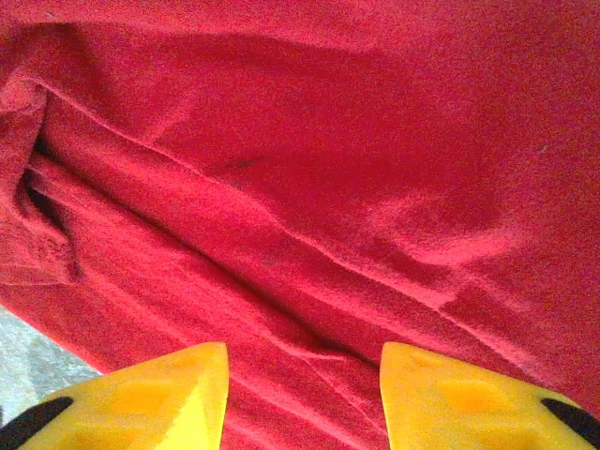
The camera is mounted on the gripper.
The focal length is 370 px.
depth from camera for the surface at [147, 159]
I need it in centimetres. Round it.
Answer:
15 cm
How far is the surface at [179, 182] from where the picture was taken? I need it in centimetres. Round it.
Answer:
15 cm
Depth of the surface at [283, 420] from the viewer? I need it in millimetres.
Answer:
187 mm
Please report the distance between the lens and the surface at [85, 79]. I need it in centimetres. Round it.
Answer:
14 cm
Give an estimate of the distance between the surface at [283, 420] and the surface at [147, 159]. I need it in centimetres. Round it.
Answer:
14 cm
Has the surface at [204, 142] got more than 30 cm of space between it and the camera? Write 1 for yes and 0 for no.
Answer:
0
